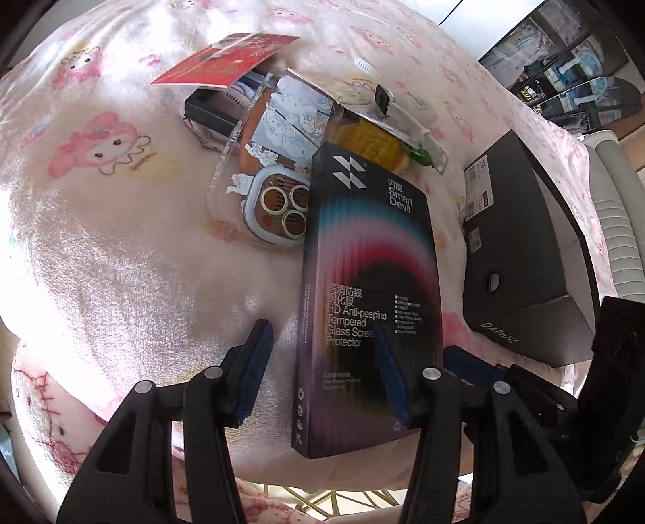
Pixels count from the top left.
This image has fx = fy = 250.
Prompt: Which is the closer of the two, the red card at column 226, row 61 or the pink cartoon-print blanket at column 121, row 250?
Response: pink cartoon-print blanket

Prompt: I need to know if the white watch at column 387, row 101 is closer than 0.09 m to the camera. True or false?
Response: false

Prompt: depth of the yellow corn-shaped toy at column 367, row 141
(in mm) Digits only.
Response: 183

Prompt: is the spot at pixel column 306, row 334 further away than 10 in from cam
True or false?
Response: false

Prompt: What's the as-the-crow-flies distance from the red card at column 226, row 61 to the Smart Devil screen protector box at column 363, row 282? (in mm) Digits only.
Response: 215

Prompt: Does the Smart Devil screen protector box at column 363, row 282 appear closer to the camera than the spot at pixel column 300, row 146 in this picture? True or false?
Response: true

